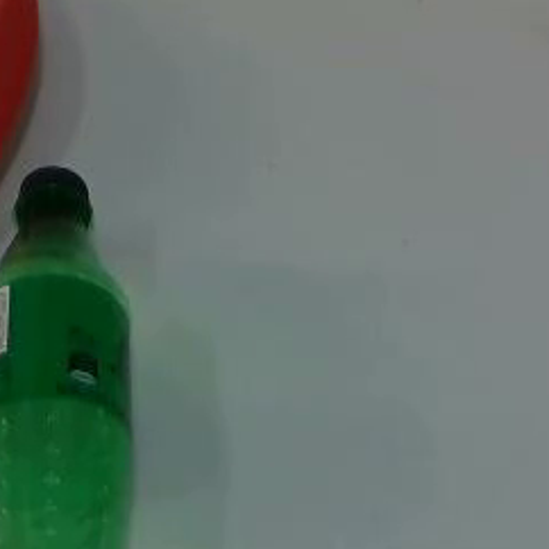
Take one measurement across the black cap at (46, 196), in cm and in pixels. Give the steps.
Actual span ≈ 2.7 cm
Edges: (19, 196), (87, 196)
Apparent span = 87 - 19 = 68 px
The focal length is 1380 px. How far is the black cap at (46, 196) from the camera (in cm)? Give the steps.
Depth = focal length × actual span / apparent span = 1380 × 2.7 / 68 = 54.8 cm
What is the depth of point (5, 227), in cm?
59.8
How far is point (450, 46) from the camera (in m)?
0.680
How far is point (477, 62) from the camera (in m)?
0.670
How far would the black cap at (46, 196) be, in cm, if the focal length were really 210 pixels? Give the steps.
Depth = focal length × actual span / apparent span = 210 × 2.7 / 68 = 8.3 cm
